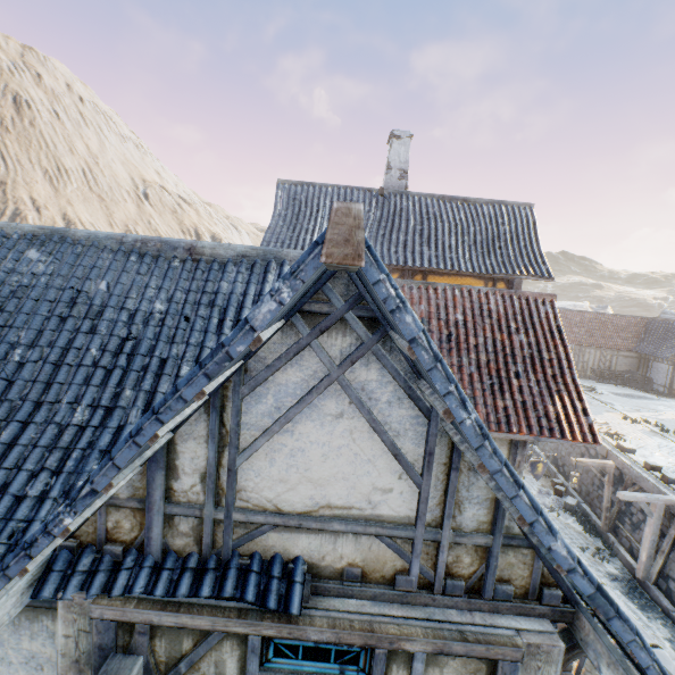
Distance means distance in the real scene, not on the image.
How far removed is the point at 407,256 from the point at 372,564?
1077cm

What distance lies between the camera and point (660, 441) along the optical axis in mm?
18245

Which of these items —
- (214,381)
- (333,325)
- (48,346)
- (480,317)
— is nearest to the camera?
(214,381)

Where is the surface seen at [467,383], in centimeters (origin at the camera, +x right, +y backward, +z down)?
(291, -816, 102)

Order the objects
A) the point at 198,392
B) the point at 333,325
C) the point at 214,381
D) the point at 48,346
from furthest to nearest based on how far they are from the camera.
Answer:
1. the point at 48,346
2. the point at 333,325
3. the point at 214,381
4. the point at 198,392

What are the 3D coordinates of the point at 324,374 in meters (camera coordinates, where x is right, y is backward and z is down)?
(-0.10, -2.92, 0.29)

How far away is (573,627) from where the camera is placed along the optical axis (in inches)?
123

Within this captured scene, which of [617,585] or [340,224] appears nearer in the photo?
[340,224]

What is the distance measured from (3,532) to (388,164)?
1504 cm

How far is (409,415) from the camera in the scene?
9.72ft

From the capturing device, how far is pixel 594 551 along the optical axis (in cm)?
1455

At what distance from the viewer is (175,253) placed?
16.2ft

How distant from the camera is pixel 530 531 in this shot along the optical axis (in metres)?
2.65

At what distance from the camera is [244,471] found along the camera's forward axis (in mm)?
3044

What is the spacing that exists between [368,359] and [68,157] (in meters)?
78.1

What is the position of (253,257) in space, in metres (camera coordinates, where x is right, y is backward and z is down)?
(-1.14, -4.94, -1.10)

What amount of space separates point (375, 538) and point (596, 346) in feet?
123

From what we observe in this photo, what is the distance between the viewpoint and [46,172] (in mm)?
53920

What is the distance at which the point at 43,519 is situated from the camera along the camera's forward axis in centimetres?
324

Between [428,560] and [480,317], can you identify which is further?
[480,317]

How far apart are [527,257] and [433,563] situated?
12527mm

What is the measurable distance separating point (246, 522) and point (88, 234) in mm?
4385
